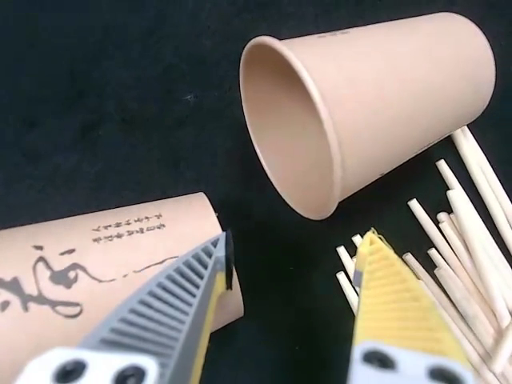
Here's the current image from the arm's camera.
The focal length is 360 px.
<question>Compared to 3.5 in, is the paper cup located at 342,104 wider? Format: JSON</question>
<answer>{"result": false}</answer>
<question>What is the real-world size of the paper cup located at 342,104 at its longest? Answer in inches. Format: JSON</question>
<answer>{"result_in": 3.9}</answer>
